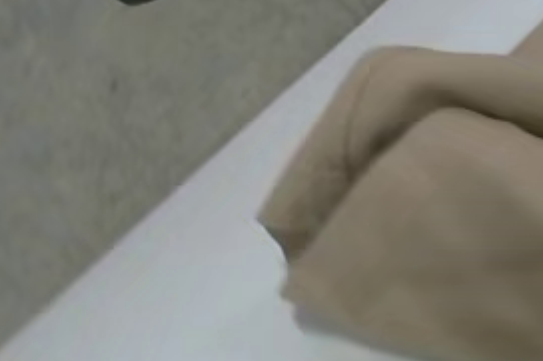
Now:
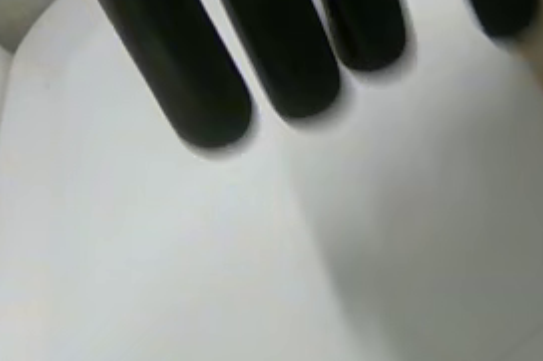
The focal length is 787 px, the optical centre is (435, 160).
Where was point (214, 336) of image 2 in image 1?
out of view
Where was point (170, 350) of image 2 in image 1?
out of view
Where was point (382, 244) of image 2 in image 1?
out of view
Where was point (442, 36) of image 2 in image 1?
out of view
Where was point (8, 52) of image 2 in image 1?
out of view
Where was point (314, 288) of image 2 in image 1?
out of view
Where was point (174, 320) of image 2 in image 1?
out of view
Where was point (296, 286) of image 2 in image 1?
out of view
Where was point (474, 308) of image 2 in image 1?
out of view
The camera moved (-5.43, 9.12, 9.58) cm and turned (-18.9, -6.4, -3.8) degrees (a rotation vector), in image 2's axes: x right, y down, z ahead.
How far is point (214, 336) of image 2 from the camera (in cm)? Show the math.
In image 1: out of view, so can't triangulate
Depth ≈ 23.4 cm
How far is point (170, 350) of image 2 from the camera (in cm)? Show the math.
In image 1: out of view, so can't triangulate
Depth ≈ 24.5 cm
